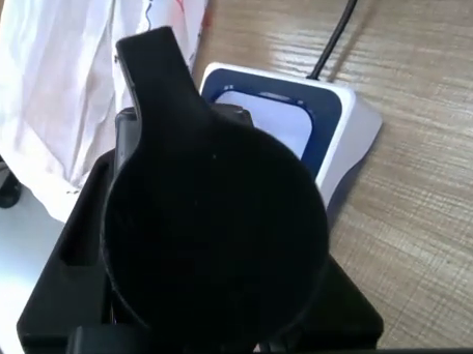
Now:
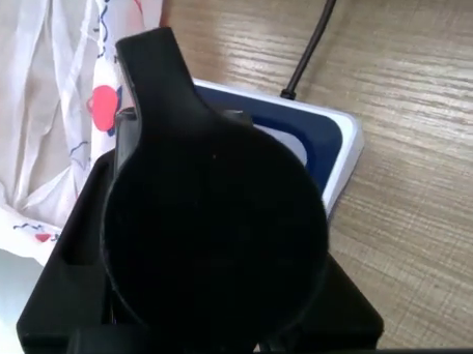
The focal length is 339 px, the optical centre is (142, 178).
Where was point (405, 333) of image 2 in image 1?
[415, 307]
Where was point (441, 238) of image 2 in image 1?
[455, 215]
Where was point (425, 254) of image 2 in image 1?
[439, 230]
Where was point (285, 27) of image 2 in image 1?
[315, 21]
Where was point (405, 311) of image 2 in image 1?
[416, 285]
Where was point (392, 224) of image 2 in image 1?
[407, 201]
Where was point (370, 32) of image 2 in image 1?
[396, 22]
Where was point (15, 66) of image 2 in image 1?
[79, 64]
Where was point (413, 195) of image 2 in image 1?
[429, 173]
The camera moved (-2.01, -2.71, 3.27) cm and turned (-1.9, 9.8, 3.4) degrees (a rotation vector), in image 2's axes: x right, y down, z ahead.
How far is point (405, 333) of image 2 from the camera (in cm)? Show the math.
Match in image 1: (415, 307)
Lens distortion: small
Corrected for the turn = (415, 307) rotated by (1.9, -9.8, -3.4) degrees = (334, 268)
Shift in x = 334 − 405 = -71 px
Pixels from centre = 334 − 142 = 192 px
Depth = (focal length × move right − pixels from centre × move ahead) ÷ shift = (339 × (-2.01) − 192 × 3.27) ÷ (-71) = (-681.39 − 627.84) ÷ (-71) = -1309.23 ÷ (-71) = 18.4 cm
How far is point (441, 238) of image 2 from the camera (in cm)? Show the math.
Match in image 1: (455, 215)
Lens distortion: small
Corrected for the turn = (455, 215) rotated by (1.9, -9.8, -3.4) degrees = (362, 185)
Shift in x = 362 − 441 = -79 px
Pixels from centre = 362 − 142 = 220 px
Depth = (focal length × move right − pixels from centre × move ahead) ÷ shift = (339 × (-2.01) − 220 × 3.27) ÷ (-79) = (-681.39 − 719.4) ÷ (-79) = -1400.79 ÷ (-79) = 17.7 cm
